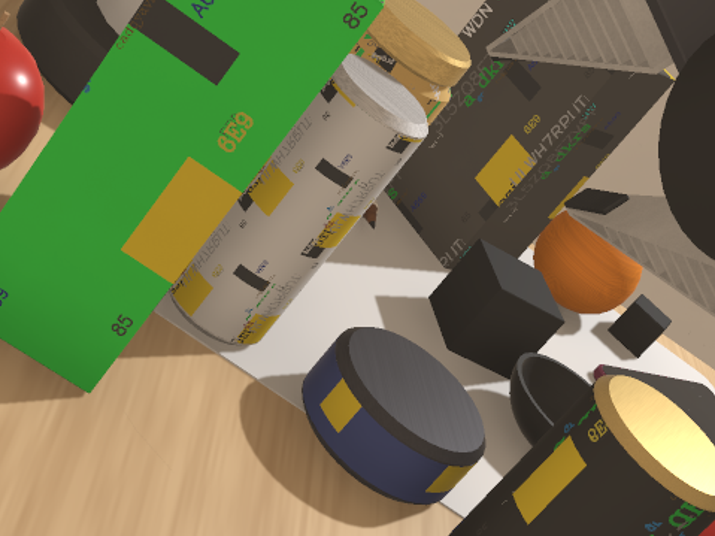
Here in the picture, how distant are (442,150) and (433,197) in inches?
1.19

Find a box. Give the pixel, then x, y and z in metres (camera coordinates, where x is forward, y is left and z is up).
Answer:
(173,130), at (0.490, 0.064, 0.048)

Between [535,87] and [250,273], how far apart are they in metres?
0.293

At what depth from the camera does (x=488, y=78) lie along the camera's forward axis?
854mm

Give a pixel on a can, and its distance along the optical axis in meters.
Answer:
(585,520), 0.554 meters

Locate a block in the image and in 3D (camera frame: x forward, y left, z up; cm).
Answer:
[494,309], at (76.4, -7.5, -2.3)

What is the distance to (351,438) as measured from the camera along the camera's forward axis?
60.5 cm

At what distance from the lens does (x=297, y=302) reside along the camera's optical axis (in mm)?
706

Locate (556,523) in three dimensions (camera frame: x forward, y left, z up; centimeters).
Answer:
(56.1, -8.0, -10.3)

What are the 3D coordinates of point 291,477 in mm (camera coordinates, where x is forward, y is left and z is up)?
(586, 27, -87)

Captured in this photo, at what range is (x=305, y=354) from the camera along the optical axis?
0.670 metres

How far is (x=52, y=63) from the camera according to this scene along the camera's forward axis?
71.1cm

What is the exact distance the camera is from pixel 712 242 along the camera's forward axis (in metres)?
0.325

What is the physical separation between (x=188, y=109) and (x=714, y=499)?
0.841 feet

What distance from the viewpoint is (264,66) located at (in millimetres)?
477

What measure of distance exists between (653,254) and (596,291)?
49.7cm

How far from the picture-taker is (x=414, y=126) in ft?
1.917
